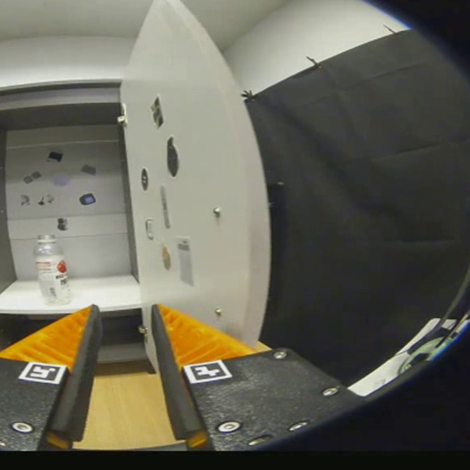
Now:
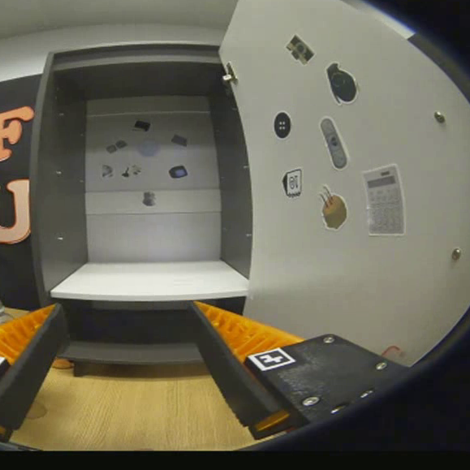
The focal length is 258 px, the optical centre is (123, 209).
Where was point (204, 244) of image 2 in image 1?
[115, 262]
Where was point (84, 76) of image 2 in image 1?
[0, 116]
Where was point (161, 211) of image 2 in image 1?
[74, 234]
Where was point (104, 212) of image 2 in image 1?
[24, 237]
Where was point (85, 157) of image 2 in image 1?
[5, 187]
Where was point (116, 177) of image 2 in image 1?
[33, 205]
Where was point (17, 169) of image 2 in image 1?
out of view
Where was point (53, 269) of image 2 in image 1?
out of view
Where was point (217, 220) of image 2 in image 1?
[124, 240]
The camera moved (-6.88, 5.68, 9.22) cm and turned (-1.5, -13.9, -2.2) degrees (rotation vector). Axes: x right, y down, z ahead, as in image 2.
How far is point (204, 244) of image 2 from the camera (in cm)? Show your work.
Match in image 1: (115, 262)
Lens distortion: too large to triangulate
Depth by eye ≈ 66.0 cm
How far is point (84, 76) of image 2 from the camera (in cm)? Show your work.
Match in image 1: (0, 116)
Lens distortion: too large to triangulate
Depth by eye ≈ 51.7 cm
